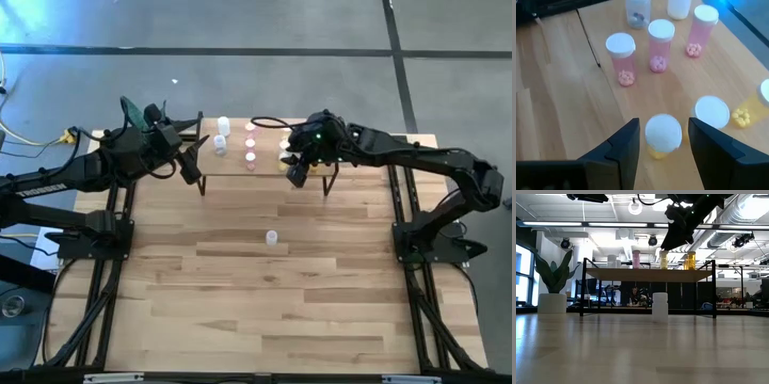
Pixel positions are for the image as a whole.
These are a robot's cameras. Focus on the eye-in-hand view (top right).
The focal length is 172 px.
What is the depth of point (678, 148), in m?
0.176
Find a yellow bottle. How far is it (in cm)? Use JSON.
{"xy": [663, 137], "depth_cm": 12.1}
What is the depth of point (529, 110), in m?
0.348
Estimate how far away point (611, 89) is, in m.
0.207
